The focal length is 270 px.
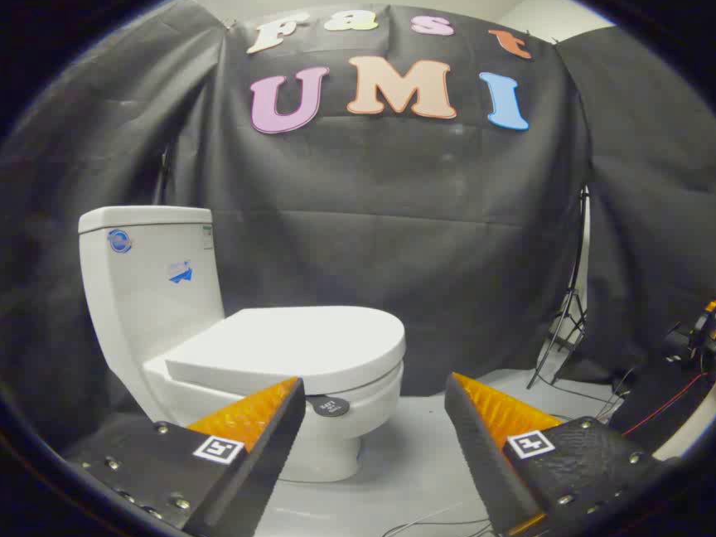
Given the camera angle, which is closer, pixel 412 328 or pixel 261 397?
pixel 261 397

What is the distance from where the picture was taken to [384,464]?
54.5 cm

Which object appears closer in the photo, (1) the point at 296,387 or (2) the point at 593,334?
(1) the point at 296,387

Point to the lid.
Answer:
(290, 343)

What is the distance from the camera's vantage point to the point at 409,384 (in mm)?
882

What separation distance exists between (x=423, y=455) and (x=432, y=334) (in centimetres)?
45.0

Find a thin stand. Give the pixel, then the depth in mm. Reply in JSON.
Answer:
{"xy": [568, 309], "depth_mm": 867}

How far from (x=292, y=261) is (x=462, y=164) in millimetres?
647

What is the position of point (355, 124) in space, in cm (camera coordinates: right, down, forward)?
(-1.8, -53.9, 77.4)

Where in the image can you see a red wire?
[669,403]

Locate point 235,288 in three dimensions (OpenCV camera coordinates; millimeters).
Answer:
(-438, 79, 903)

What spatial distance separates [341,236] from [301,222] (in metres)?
0.142

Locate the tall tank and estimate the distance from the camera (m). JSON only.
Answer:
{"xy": [150, 286], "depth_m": 0.416}

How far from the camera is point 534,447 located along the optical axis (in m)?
0.055

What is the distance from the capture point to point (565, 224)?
2.442 feet

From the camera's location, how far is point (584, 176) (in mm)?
693

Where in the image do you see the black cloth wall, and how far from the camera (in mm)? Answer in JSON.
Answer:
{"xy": [403, 219], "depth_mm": 807}

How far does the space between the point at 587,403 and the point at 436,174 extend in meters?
1.128

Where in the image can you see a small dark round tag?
(329, 407)

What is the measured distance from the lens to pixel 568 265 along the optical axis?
2.585ft

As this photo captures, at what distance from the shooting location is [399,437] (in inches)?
26.24

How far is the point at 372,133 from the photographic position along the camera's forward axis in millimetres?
775
